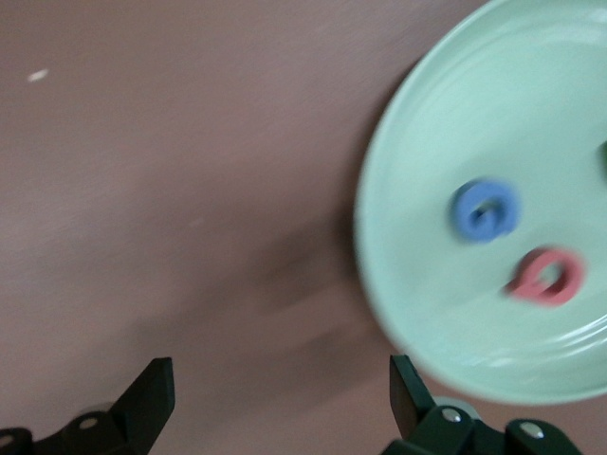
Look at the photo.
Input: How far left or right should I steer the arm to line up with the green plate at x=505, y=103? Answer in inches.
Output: To be in line with the green plate at x=505, y=103, the fingertips should slide 4.2 in right.
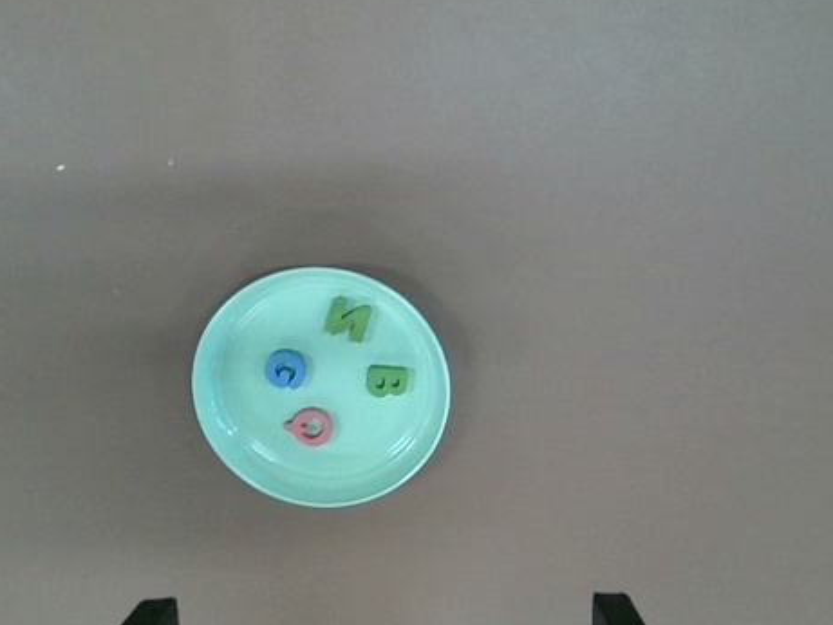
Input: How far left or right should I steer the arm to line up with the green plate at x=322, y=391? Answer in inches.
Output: To be in line with the green plate at x=322, y=391, the fingertips should slide 2.9 in left.
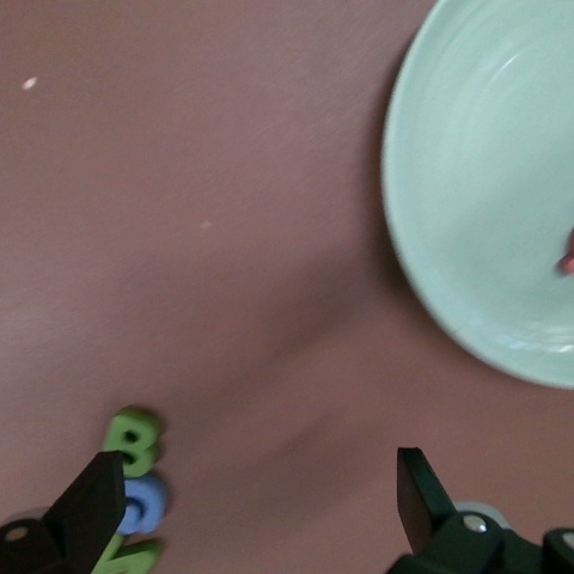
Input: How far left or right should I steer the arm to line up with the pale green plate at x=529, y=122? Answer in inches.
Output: To be in line with the pale green plate at x=529, y=122, the fingertips should slide 4.6 in right.
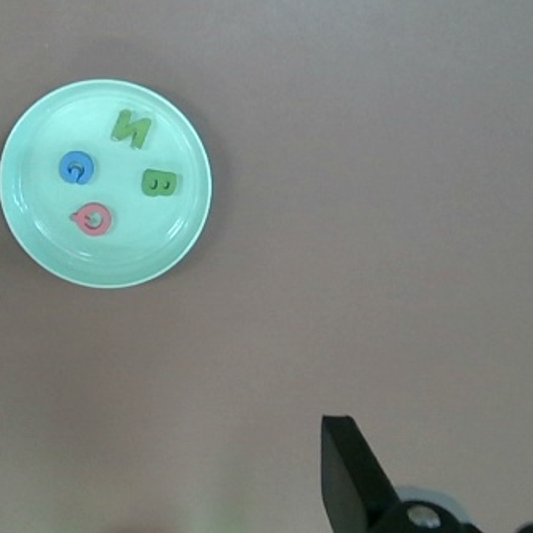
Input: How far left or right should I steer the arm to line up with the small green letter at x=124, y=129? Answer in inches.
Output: To be in line with the small green letter at x=124, y=129, the fingertips should slide 1.5 in left.
